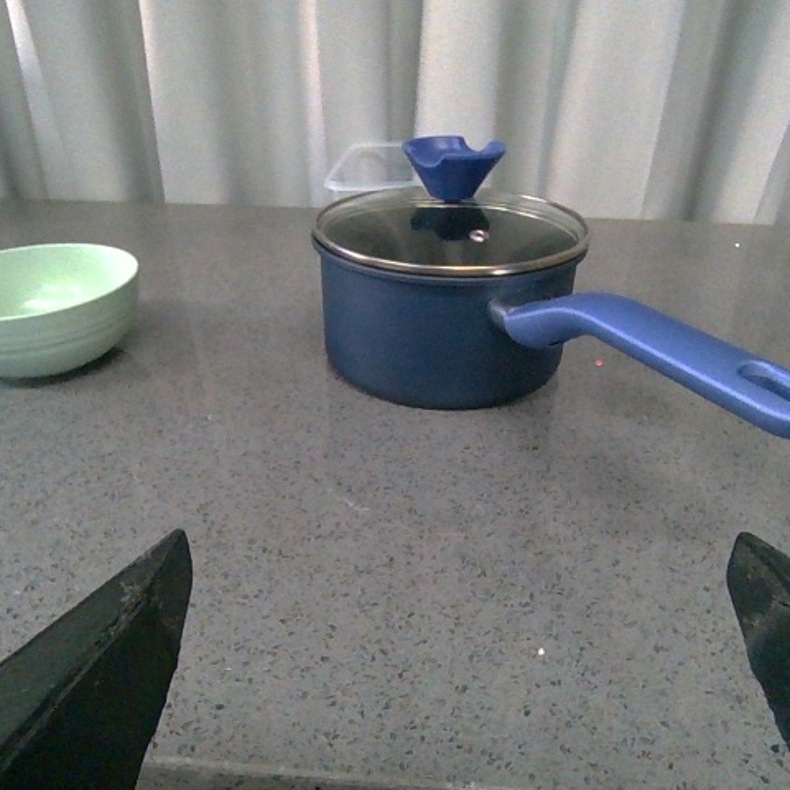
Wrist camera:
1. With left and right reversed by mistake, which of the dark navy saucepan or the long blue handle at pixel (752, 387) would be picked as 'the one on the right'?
the dark navy saucepan
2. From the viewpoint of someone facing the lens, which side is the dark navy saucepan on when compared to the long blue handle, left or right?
right
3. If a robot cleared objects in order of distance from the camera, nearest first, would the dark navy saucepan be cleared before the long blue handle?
no
